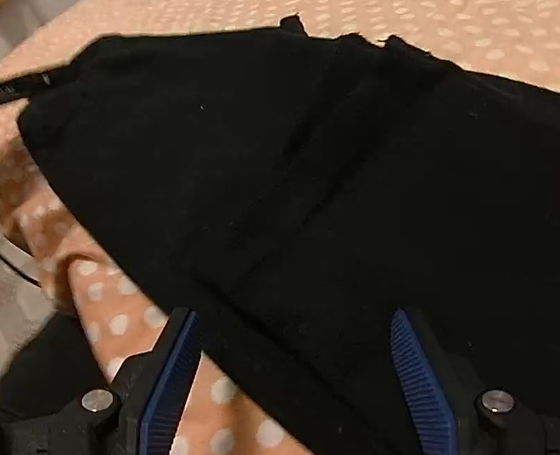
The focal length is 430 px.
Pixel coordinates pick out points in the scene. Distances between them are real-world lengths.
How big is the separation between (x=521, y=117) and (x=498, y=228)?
0.04 m

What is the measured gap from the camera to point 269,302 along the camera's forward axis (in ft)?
0.48

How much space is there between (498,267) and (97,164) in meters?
0.22

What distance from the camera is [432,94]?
0.480 ft

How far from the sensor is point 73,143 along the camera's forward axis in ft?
0.91

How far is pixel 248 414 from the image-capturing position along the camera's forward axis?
14.0 centimetres

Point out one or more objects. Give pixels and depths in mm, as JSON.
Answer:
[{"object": "pants", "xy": [498, 212], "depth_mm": 122}]

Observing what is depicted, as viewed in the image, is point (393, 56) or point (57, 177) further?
point (57, 177)

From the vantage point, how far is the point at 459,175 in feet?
0.44

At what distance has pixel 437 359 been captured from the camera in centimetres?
8.8

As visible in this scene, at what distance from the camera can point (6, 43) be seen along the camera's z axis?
4.199ft

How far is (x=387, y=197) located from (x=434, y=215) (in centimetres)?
1.9

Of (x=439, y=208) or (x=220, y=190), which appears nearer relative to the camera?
(x=439, y=208)

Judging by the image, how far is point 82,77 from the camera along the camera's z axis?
1.081ft

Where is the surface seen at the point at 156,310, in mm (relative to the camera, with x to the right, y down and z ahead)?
(-54, 36, 180)

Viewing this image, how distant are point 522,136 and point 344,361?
0.09m

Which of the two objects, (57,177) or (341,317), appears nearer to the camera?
(341,317)

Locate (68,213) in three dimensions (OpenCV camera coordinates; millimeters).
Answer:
(-135, -8, 252)
